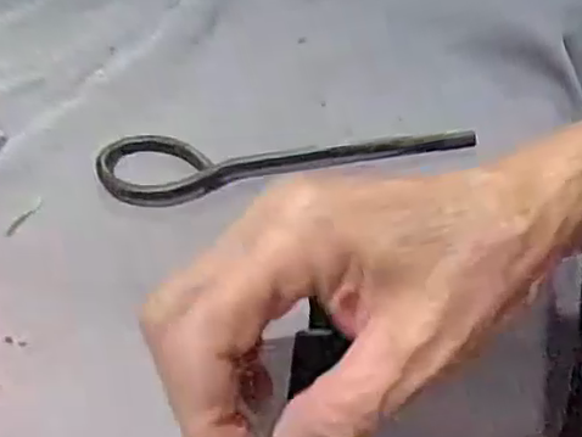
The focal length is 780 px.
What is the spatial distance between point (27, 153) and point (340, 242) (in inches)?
9.46

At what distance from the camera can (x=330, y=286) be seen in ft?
0.683

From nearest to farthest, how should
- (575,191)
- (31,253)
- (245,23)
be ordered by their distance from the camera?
(575,191) → (31,253) → (245,23)

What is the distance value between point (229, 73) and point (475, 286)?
0.254m

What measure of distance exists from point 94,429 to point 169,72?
207 millimetres

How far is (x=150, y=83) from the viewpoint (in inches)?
16.67

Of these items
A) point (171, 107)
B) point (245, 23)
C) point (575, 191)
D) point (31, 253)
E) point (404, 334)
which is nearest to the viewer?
point (404, 334)

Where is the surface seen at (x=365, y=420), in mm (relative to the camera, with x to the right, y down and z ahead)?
(20, 54, 203)

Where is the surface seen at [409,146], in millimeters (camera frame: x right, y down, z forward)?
(58, -34, 379)

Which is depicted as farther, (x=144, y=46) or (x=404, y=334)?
(x=144, y=46)

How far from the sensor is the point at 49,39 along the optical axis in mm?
453

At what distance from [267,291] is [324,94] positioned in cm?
23.1

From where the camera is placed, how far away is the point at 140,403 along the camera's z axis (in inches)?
11.46

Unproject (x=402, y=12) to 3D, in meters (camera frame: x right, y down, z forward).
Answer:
(0.064, -0.114, 0.451)

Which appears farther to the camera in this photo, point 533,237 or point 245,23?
point 245,23

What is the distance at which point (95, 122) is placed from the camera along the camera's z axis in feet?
1.334

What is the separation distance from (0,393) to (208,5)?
0.816ft

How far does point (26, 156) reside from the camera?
1.312ft

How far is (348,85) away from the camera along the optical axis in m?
0.424

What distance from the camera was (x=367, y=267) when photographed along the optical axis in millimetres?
208

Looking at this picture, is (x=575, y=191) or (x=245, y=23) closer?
(x=575, y=191)

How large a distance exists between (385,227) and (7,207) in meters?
0.229

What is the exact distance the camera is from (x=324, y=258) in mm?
206
